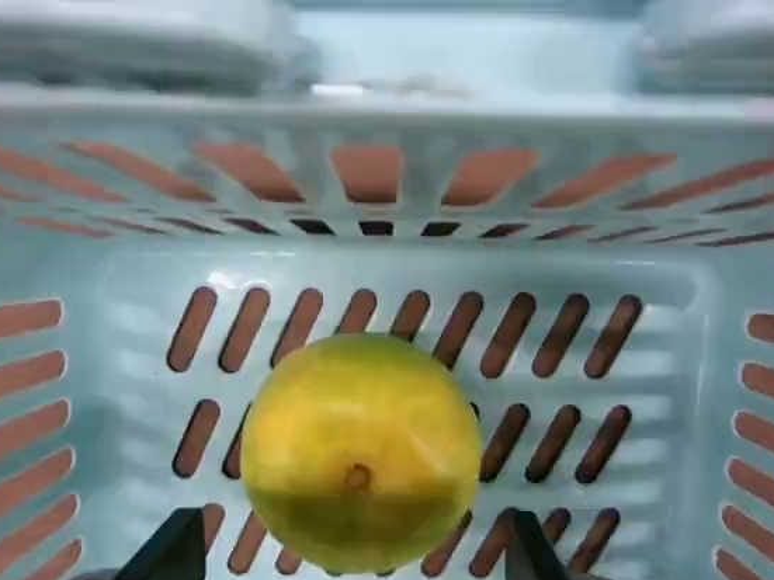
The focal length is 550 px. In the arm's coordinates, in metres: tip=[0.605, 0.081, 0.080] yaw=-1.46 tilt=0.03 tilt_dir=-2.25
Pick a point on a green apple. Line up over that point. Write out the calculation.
Green apple: at (363, 454)
Where the gripper would land: (360, 502)
Gap right in the image ≈ 0.001 m
Gap up in the image ≈ 0.015 m
Image right, in the arm's axes = (cos(yaw), sin(yaw)) = (cos(-1.46), sin(-1.46)) = (0.111, -0.994)
Image up, in the arm's axes = (-sin(yaw), cos(yaw)) = (0.994, 0.111)
Move = gap right × image right + gap up × image up = 0.001 × (0.111, -0.994) + 0.015 × (0.994, 0.111) = (0.015, 0.001) m
Target = tip + move = (0.605, 0.081) + (0.015, 0.001) = (0.620, 0.082) m
Length of the move = √(0.015² + 0.001²) = 0.015 m
Lined up already (within 0.02 m)? 0.015 < 0.02, so yes
